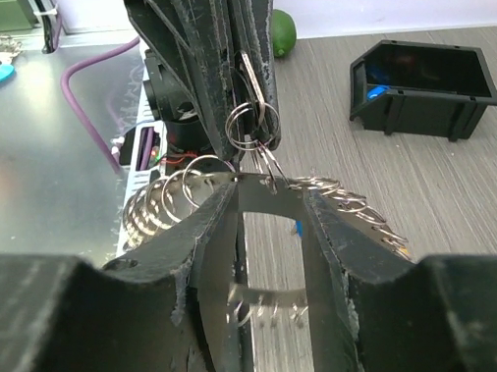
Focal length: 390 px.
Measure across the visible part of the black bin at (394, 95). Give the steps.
Actual span: about 13.1 cm
Edge pixels: (421, 134), (429, 44)
Apparent span = sqrt((429 - 421)^2 + (134 - 44)^2) = 90 px
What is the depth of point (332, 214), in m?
0.112
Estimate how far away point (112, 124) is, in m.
0.548
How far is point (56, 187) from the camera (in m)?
0.475
